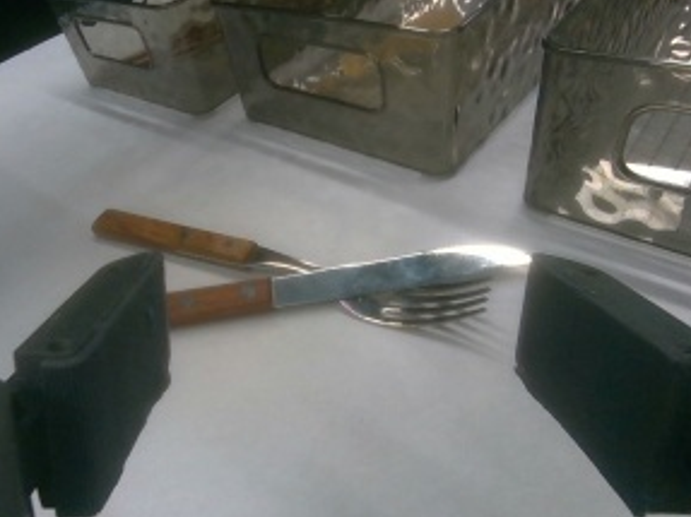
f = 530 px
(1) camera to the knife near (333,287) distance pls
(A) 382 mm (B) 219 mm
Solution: B
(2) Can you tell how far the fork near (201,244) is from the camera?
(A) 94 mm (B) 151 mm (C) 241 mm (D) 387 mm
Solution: C
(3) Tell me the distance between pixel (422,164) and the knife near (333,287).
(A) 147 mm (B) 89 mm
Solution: B
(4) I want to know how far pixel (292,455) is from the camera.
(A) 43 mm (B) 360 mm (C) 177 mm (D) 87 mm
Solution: C
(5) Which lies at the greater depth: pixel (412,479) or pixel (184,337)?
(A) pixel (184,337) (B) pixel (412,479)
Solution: A
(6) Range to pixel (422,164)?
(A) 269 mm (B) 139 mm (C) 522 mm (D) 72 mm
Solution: A
